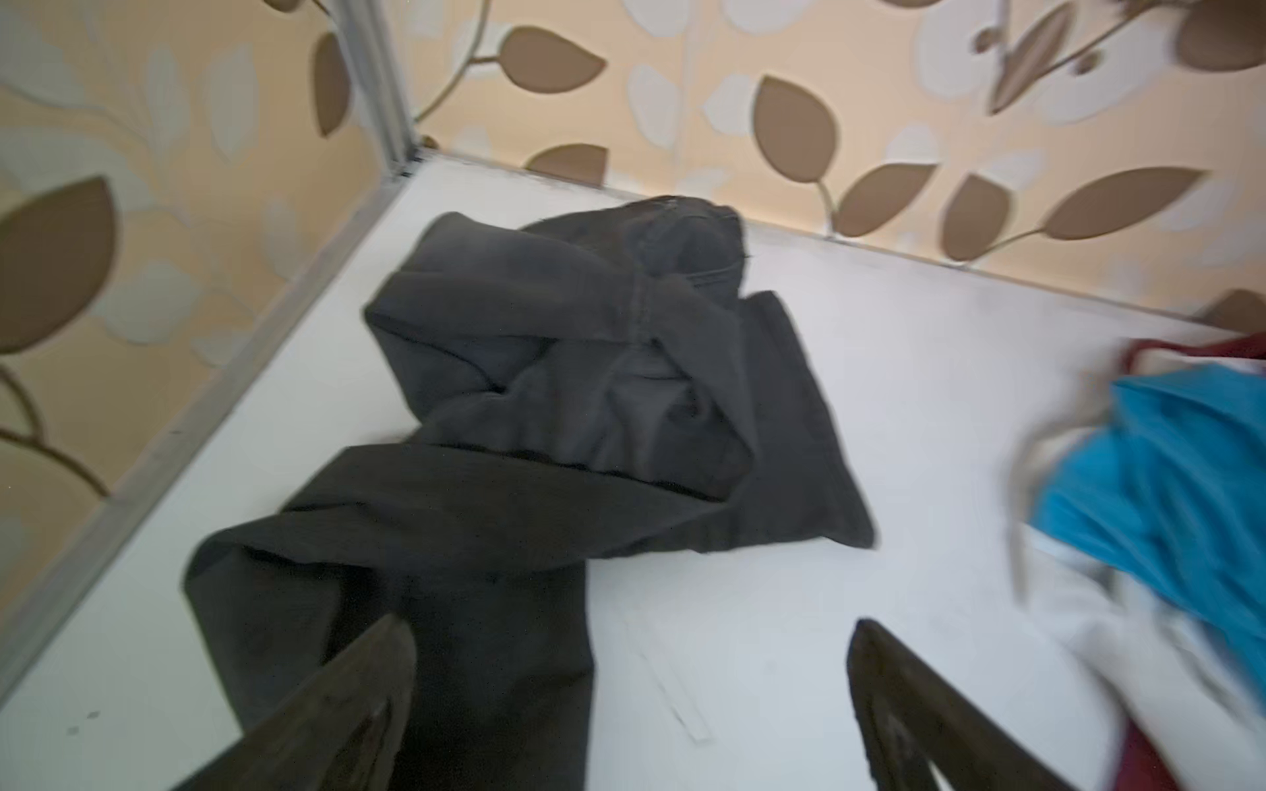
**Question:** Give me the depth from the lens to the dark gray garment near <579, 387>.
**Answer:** 236mm.

